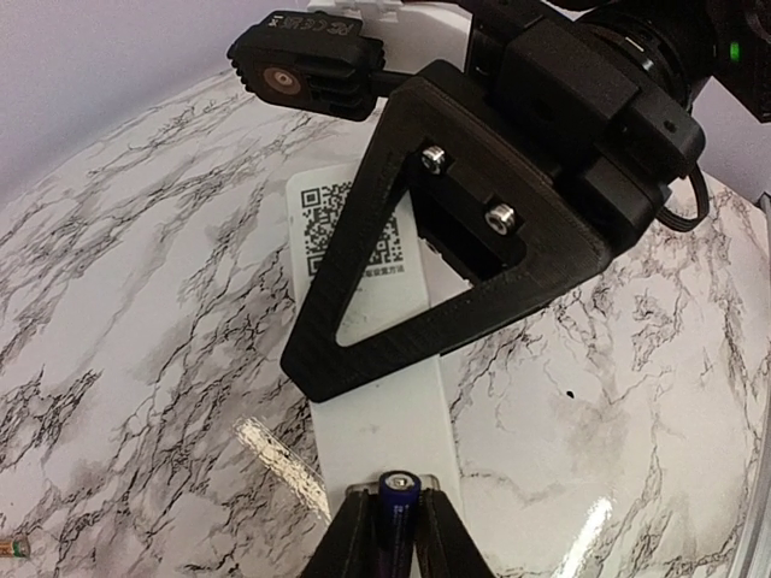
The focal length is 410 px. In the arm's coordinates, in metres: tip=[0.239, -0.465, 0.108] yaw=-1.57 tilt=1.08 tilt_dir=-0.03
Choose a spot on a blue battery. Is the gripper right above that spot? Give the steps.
Blue battery: pixel (399, 506)
Spot straight below the gripper: (397, 508)
Error right in the image ~ 0.000 m
Error up in the image ~ -0.001 m
Image right, in the arm's axes = (cos(yaw), sin(yaw)) = (cos(-1.57), sin(-1.57)) = (0.001, -1.000)
Image up, in the arm's axes = (-sin(yaw), cos(yaw)) = (1.000, 0.001)
Move = error right * image right + error up * image up = 0.000 * (0.001, -1.000) + (-0.001) * (1.000, 0.001) = (-0.001, 0.000) m
New position = tip + move = (0.239, -0.465) + (-0.001, 0.000) = (0.238, -0.465) m
Distance to move = sqrt((-0.001)**2 + 0.000**2) = 0.001 m
Lined up (within 0.02 m)? 0.001 < 0.02, so yes
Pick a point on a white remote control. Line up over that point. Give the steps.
White remote control: pixel (383, 416)
Spot straight below the gripper: (397, 508)
Error right in the image ~ -0.003 m
Error up in the image ~ 0.022 m
Image right, in the arm's axes = (cos(yaw), sin(yaw)) = (cos(-1.57), sin(-1.57)) = (0.001, -1.000)
Image up, in the arm's axes = (-sin(yaw), cos(yaw)) = (1.000, 0.001)
Move = error right * image right + error up * image up = -0.003 * (0.001, -1.000) + 0.022 * (1.000, 0.001) = (0.022, 0.003) m
New position = tip + move = (0.239, -0.465) + (0.022, 0.003) = (0.261, -0.462) m
Distance to move = sqrt(0.022**2 + 0.003**2) = 0.022 m
Lined up before moving (within 0.02 m)? 0.022 >= 0.02, so no
